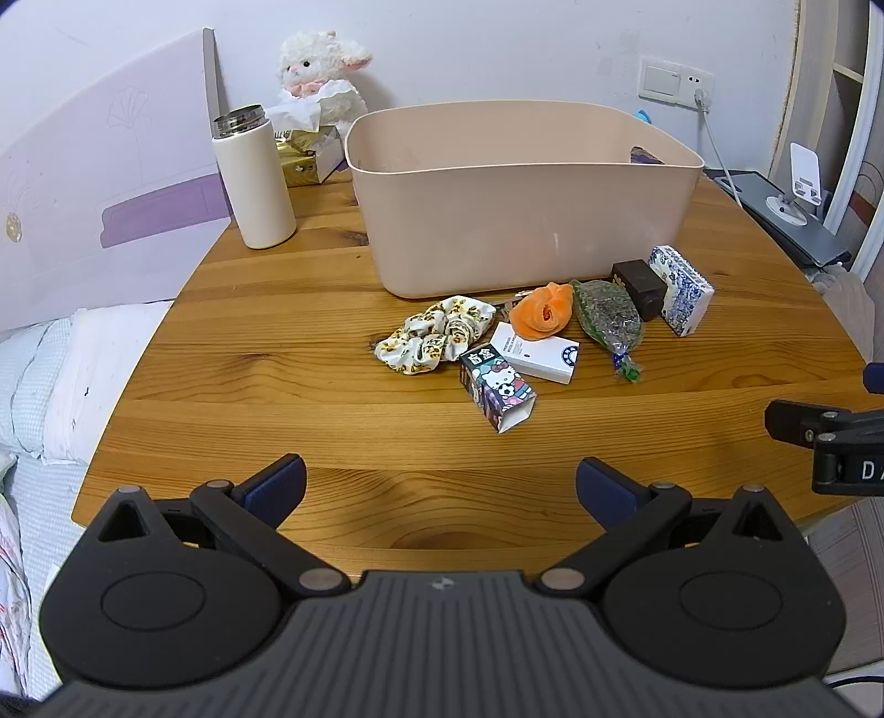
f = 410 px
[request] To move the white cylindrical flask away from the middle of the image, do I slide it right or left?
(a) right (b) left
[reply] (b) left
[request] If the white cylindrical flask is dragged toward the floral fabric scrunchie, which side of the white cylindrical flask trails, left or right?
(a) right (b) left
[reply] (b) left
